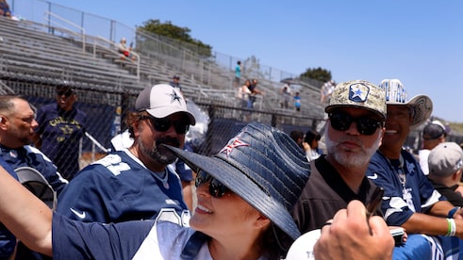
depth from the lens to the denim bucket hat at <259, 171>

Depth: 5 feet.

